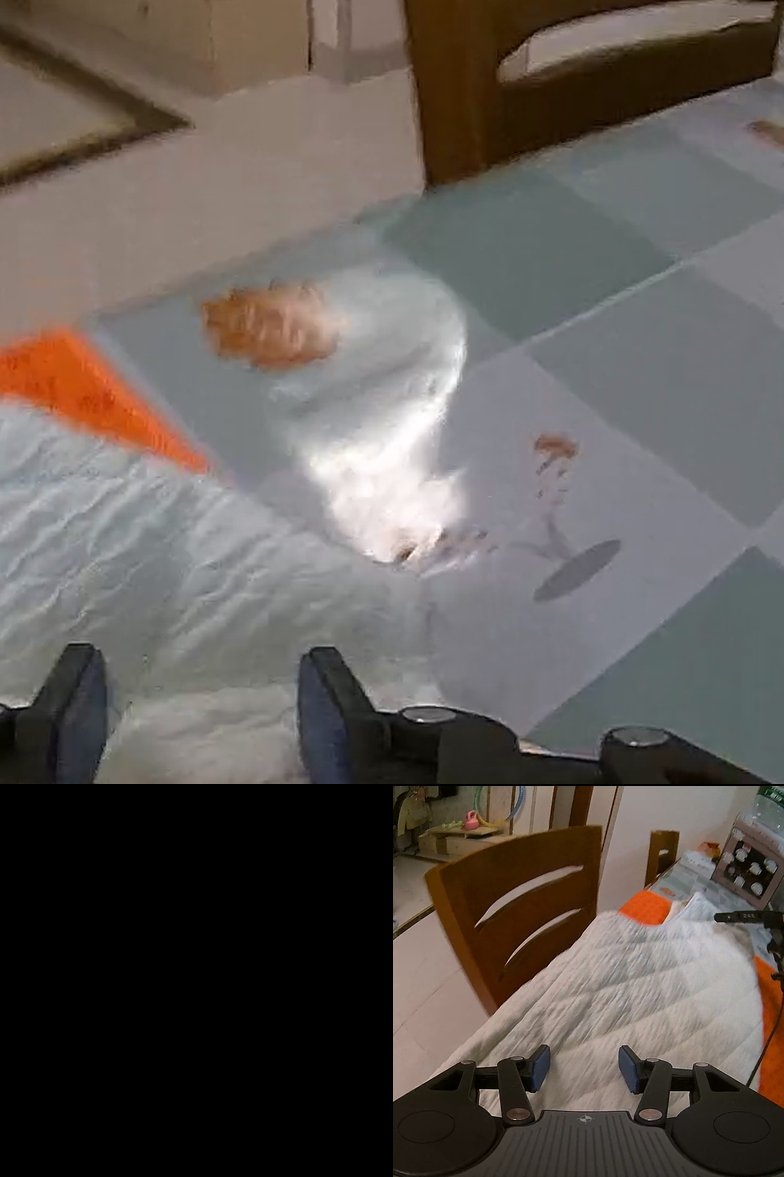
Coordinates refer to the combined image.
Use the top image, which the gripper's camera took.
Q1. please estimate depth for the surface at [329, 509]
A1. About 10.9 inches.

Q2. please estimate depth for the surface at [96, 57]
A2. About 111.0 inches.

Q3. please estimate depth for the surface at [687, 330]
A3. About 14.0 inches.

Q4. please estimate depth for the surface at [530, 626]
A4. About 9.8 inches.

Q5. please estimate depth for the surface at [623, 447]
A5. About 12.0 inches.

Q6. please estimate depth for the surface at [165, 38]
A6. About 103.8 inches.

